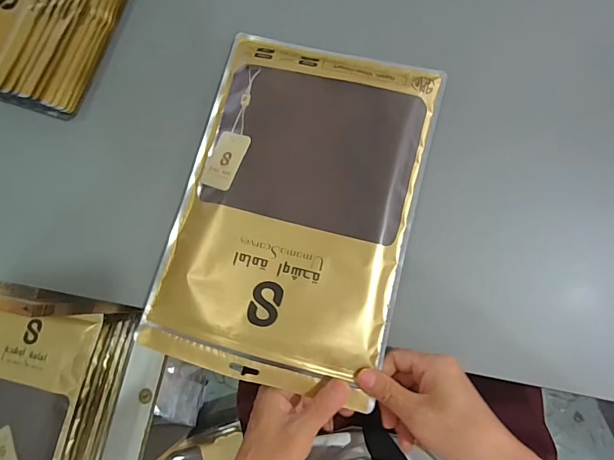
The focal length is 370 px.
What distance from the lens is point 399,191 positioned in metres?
0.387

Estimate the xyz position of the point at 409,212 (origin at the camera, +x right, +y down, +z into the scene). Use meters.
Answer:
(0.106, -0.017, 0.387)

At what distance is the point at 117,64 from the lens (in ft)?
1.508

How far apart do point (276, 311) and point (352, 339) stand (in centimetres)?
7.8

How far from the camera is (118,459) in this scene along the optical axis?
0.716 m

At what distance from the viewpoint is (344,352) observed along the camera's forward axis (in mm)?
357

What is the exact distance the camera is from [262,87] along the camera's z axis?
1.369 ft

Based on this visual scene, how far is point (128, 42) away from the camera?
1.515 ft

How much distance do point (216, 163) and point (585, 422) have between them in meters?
1.133

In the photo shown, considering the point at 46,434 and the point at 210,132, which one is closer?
the point at 210,132

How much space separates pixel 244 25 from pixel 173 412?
91.0 cm

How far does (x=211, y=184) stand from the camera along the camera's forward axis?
39.9cm

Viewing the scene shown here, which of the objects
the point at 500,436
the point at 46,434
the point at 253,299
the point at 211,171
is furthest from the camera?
the point at 46,434

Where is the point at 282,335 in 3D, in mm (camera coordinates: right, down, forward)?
(-23, 101, 355)

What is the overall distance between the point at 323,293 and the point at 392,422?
13.1 centimetres

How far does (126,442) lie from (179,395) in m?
0.254

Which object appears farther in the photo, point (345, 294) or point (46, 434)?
point (46, 434)

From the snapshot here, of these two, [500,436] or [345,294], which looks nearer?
[500,436]

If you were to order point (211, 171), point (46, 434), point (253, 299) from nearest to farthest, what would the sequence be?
1. point (253, 299)
2. point (211, 171)
3. point (46, 434)

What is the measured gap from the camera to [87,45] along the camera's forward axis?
44.3 cm

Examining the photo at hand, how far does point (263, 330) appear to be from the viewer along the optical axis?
35.6cm

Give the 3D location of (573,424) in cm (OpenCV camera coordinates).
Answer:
(67.8, 49.6, 96.1)

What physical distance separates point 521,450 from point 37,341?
28.80 inches
